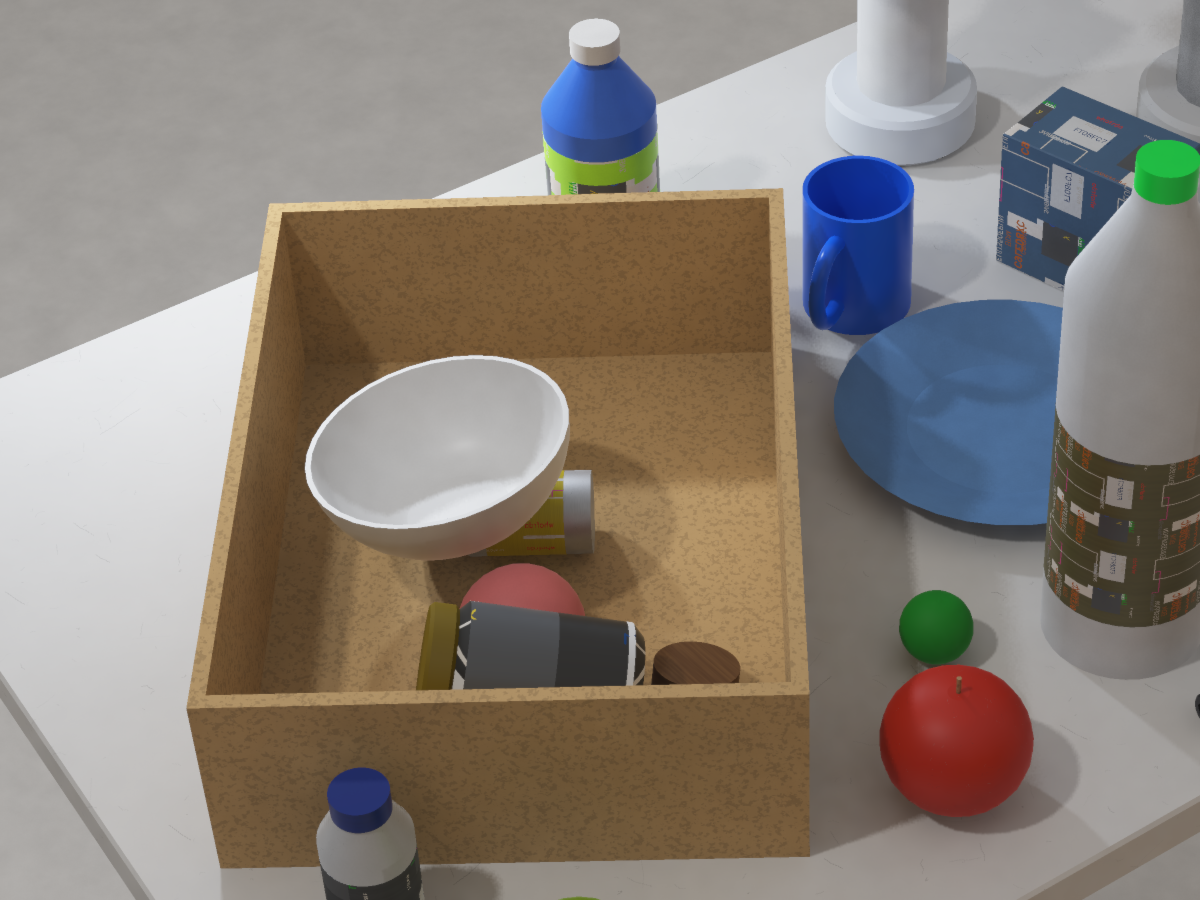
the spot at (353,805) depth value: 1.4 metres
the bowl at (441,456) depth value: 1.6 metres
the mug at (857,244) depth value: 1.7 metres
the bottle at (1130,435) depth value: 1.4 metres
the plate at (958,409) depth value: 1.7 metres
